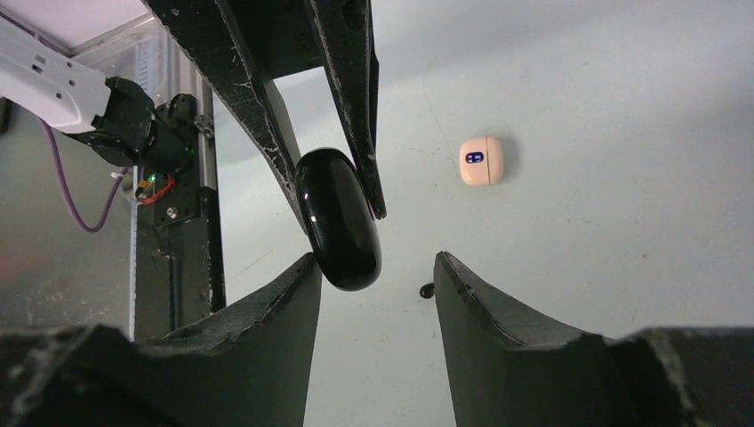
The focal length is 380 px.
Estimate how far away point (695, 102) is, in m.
0.378
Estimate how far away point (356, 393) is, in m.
0.397
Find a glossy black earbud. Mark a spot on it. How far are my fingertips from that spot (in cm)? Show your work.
Where the fingertips would meet: pixel (378, 259), depth ≈ 14.9 cm
Glossy black earbud: pixel (339, 221), depth ≈ 12.7 cm
Ahead = object depth − fingertip depth = 12.7 − 14.9 = -2.2 cm
Right of the fingertips ≈ -1.3 cm
Down from the fingertips ≈ -1.5 cm
Total distance = √(ahead² + right² + down²) = √((-2.2)² + (-1.3)² + (-1.5)²) = 3.0 cm
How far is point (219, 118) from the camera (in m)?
0.555
